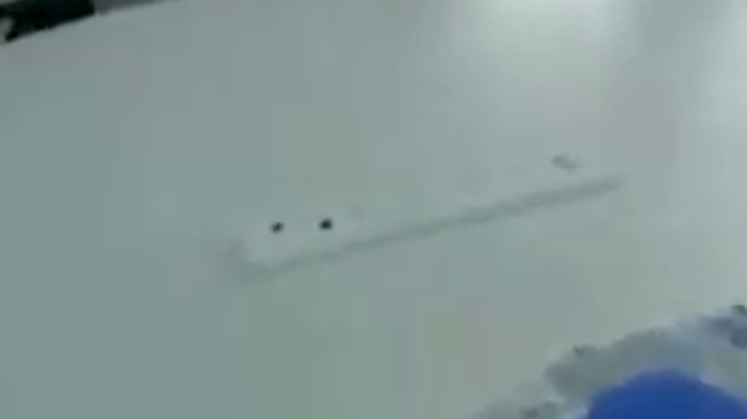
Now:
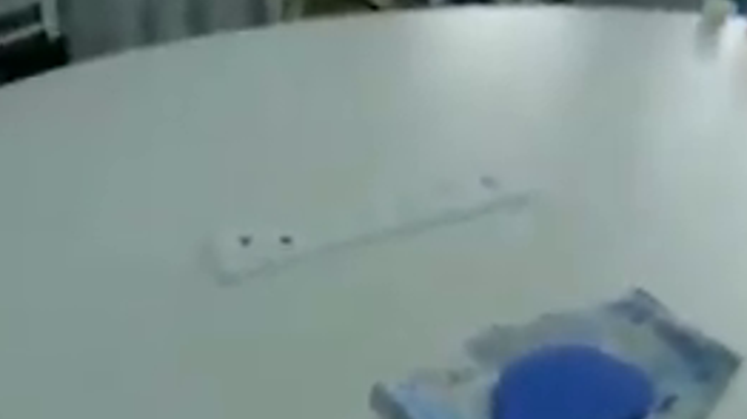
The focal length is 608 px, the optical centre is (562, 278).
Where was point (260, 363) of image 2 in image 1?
[297, 387]
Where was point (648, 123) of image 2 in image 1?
[730, 102]
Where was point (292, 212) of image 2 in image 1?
[335, 193]
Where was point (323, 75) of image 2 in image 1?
[371, 32]
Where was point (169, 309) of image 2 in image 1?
[188, 312]
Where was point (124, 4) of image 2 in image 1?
out of view
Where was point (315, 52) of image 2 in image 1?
[361, 7]
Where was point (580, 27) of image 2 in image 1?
out of view
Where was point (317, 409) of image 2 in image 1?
out of view
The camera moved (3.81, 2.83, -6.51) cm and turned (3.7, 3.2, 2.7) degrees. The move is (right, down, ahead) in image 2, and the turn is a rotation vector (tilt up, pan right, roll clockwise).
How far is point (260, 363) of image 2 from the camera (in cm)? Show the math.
In image 1: (297, 387)
Lens distortion: too large to triangulate
Estimated depth ≈ 34.2 cm
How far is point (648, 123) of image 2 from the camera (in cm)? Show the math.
In image 1: (730, 102)
Lens distortion: too large to triangulate
Estimated depth ≈ 74.7 cm
